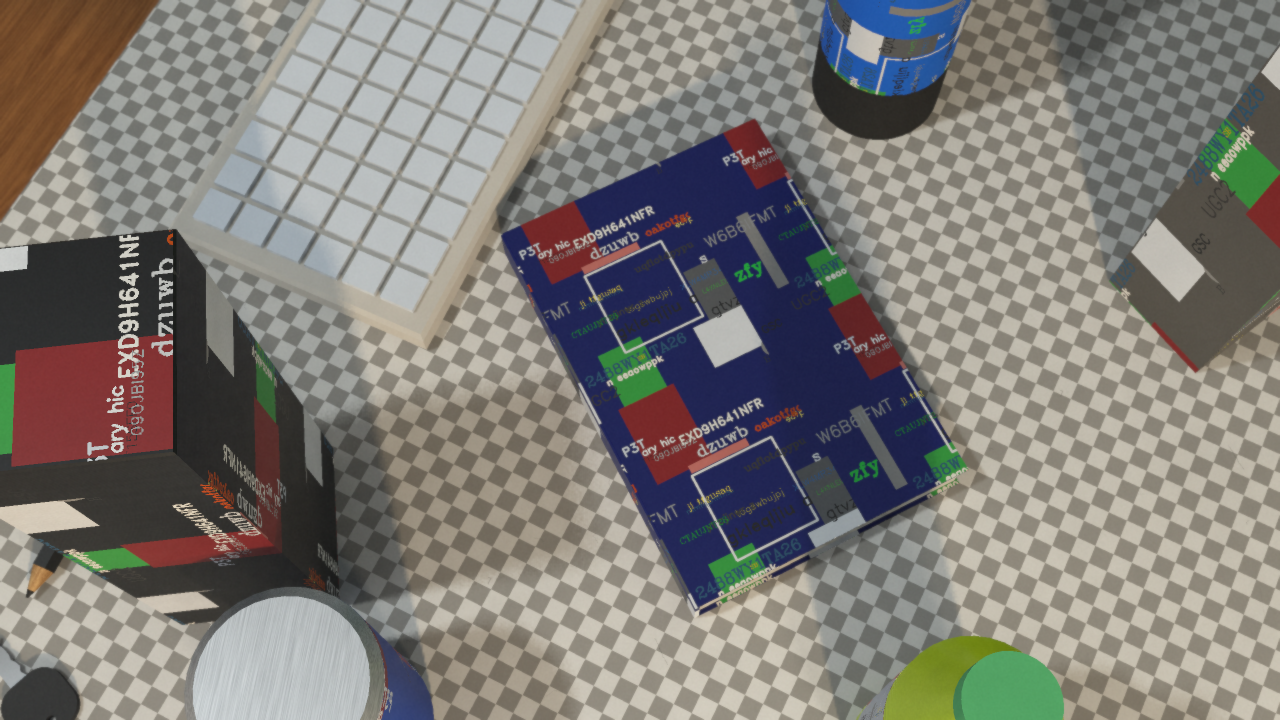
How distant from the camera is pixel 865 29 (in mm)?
606

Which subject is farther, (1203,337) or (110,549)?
(1203,337)

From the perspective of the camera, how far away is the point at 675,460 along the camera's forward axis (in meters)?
0.608

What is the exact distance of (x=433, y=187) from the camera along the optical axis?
659mm

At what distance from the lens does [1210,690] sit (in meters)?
0.593

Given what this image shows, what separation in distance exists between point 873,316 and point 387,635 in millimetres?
245

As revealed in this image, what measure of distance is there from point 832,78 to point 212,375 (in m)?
0.328

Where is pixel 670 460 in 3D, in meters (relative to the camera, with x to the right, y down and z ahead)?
(0.013, 0.042, 0.608)

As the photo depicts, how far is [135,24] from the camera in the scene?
1.540 meters

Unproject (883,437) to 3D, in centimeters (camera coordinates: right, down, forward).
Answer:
(10.2, 3.2, 61.0)

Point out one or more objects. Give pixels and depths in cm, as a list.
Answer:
- box (155,429): 40.5 cm

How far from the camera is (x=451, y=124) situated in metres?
0.669

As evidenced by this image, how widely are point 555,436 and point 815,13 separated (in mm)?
246

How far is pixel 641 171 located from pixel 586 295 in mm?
65

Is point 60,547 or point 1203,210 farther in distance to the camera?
point 1203,210

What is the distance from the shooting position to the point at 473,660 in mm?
601

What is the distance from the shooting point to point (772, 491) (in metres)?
0.603

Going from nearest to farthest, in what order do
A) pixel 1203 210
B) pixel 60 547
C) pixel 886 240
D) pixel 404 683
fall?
1. pixel 60 547
2. pixel 404 683
3. pixel 1203 210
4. pixel 886 240
